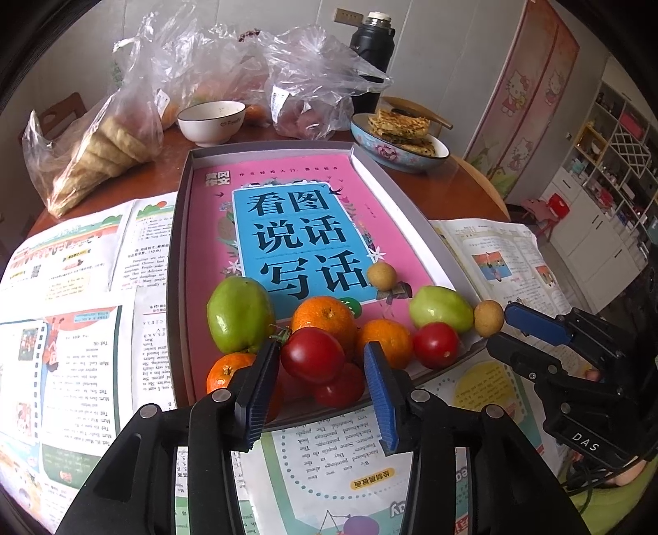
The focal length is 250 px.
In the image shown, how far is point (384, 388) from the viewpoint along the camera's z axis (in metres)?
0.08

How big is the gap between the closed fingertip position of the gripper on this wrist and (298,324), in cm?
2.4

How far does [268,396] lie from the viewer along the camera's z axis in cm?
8.7

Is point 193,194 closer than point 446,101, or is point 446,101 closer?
point 193,194

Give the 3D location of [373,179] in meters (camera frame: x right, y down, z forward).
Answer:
(0.063, -0.130, 0.301)

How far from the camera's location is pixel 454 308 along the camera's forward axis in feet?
0.53

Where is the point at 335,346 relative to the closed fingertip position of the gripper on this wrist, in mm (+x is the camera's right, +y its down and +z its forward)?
(6, -5, -15)

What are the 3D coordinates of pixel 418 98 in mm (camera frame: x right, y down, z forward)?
(490, -954, 1004)

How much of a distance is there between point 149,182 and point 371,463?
396 mm

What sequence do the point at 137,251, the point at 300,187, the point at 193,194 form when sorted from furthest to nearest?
the point at 300,187 > the point at 193,194 > the point at 137,251

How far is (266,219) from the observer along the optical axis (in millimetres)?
237

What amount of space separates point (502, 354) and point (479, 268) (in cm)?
17.1

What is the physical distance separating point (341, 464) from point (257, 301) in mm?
117

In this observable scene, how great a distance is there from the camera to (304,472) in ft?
0.41

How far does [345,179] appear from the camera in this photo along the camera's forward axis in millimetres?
305

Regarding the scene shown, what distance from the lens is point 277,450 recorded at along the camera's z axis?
133 mm

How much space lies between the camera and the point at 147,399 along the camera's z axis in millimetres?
131

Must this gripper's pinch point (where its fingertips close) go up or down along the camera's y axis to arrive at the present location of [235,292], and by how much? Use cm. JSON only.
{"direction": "up", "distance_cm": 2.8}

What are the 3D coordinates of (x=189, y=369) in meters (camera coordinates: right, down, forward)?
(-0.087, 0.057, 0.141)

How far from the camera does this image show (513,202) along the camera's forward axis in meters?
1.94

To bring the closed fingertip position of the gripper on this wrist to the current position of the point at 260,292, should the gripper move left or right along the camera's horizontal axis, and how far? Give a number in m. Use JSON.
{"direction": "left", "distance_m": 0.038}

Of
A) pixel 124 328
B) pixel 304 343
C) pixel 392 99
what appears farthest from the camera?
pixel 392 99

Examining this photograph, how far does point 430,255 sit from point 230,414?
221mm

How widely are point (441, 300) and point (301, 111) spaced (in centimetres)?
35.5

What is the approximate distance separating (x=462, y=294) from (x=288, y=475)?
196 mm

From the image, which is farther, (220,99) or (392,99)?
(392,99)

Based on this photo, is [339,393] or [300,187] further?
[300,187]
